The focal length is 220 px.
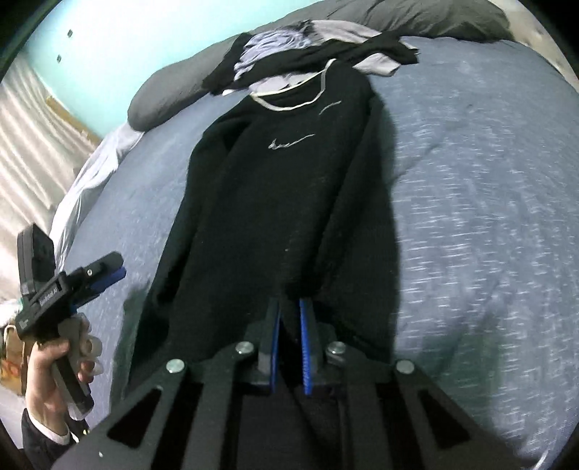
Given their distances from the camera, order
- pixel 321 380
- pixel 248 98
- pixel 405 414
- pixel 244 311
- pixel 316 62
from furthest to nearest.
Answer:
pixel 316 62, pixel 248 98, pixel 244 311, pixel 321 380, pixel 405 414

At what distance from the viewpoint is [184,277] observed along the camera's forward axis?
7.78 inches

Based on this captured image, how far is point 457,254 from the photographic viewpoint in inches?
5.43

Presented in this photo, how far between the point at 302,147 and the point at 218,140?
121 millimetres

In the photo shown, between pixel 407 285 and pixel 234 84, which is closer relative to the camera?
pixel 407 285

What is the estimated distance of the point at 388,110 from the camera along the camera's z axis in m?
0.248

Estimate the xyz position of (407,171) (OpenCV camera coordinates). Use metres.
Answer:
(0.118, -0.077, 0.189)

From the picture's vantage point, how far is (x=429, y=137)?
196mm

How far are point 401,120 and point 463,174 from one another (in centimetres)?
11.6

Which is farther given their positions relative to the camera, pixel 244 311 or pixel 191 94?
pixel 191 94

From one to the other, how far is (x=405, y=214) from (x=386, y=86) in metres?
0.287

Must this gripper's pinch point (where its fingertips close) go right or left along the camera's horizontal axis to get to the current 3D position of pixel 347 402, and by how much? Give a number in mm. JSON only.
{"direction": "right", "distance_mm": 17}

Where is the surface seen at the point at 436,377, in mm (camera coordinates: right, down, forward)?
(98, 86, 104)

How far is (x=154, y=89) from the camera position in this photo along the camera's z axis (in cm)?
70.2

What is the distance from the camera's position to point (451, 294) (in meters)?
0.127

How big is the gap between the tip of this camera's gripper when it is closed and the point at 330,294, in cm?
4.3

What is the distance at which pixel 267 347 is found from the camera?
0.083 m

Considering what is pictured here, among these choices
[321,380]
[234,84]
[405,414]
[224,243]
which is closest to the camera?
[405,414]

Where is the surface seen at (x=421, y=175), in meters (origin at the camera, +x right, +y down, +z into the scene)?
(0.130, -0.072, 0.181)

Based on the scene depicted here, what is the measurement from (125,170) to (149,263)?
739 millimetres

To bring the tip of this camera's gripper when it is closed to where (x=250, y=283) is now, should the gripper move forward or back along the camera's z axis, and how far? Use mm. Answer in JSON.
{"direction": "forward", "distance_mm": 56}

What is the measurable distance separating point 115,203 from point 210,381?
739mm

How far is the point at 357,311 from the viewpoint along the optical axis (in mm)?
148

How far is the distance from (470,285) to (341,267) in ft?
0.347

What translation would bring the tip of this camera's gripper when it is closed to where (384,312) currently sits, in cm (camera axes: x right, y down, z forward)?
(6.6, 0.9, 1.4)

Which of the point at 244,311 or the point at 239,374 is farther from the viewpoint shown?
the point at 244,311

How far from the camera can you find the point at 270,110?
0.325 metres
